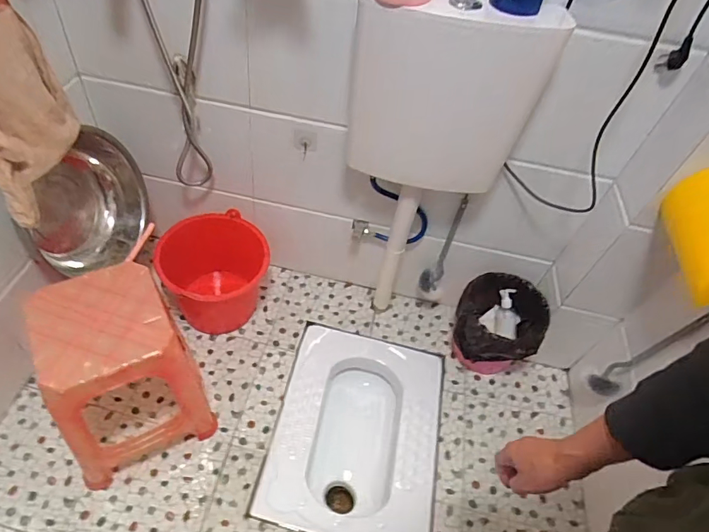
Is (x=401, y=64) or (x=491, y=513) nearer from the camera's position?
(x=401, y=64)

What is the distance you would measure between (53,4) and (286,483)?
122.5 cm

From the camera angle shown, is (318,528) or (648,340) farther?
(648,340)

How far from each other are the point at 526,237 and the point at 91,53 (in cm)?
121.2

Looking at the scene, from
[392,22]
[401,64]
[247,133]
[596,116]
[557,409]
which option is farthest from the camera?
[557,409]

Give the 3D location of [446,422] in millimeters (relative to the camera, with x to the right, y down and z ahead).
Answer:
(249, 430, 1313)

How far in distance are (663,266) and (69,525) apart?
1.457 m

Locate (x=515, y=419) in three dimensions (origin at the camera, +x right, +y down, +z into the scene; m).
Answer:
(0.447, 0.429, 1.355)

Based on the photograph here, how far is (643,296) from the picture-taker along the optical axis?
117.6 cm

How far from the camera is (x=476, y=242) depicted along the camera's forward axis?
136.0 centimetres

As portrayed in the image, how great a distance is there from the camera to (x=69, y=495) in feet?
3.413

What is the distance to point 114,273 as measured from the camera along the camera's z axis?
0.929m

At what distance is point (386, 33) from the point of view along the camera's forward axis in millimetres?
863

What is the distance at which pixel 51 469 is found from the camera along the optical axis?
1061 mm

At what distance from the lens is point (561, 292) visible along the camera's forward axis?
4.160 ft

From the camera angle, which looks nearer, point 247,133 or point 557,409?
point 247,133

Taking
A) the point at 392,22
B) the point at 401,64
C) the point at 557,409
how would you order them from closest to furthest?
the point at 392,22
the point at 401,64
the point at 557,409

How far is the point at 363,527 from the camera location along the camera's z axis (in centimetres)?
112.7

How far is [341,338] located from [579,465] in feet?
3.033

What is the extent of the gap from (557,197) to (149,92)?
1047 millimetres

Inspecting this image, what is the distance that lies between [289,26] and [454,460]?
1.127 metres

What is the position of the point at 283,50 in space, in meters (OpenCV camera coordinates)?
(-0.153, -0.460, 0.958)

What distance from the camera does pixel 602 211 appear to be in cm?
117.1
